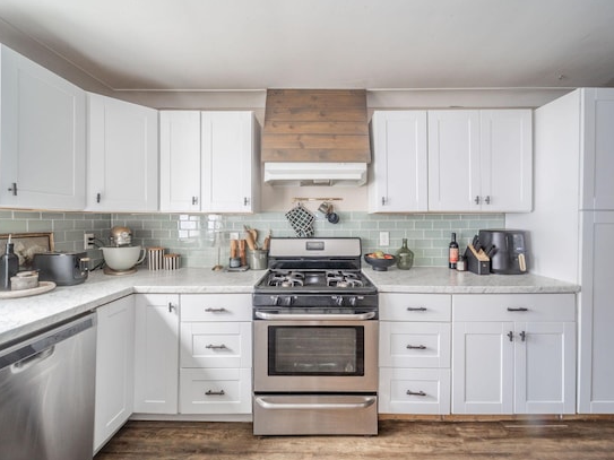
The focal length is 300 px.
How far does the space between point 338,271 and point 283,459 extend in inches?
50.0

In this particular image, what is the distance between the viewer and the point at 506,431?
1.94 meters

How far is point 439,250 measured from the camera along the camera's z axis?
2.64 m

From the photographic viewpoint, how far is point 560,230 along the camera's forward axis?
2.08 m

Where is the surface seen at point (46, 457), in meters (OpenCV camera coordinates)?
(-1.13, 0.98, 1.27)

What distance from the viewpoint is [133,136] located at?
2.14m

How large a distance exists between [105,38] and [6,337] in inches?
67.3

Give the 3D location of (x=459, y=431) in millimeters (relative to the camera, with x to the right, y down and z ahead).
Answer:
(977, 1289, 1942)

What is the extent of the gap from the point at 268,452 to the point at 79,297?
4.50ft

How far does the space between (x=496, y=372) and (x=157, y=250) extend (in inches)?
103

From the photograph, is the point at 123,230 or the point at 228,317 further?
the point at 123,230

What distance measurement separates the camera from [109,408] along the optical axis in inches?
65.8

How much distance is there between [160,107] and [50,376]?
6.99ft

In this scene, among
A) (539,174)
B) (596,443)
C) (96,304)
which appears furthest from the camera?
(539,174)

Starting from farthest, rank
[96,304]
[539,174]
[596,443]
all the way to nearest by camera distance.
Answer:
[539,174]
[596,443]
[96,304]

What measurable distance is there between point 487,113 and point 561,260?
1177 millimetres

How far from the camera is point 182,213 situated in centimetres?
231

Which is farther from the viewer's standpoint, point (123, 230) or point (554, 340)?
point (123, 230)

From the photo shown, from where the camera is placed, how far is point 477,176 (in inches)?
91.3

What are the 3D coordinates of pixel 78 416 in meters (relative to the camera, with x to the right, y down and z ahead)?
(-1.12, 0.91, 1.44)

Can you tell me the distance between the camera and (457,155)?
232cm

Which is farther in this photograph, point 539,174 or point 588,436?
point 539,174

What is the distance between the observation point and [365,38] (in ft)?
5.90
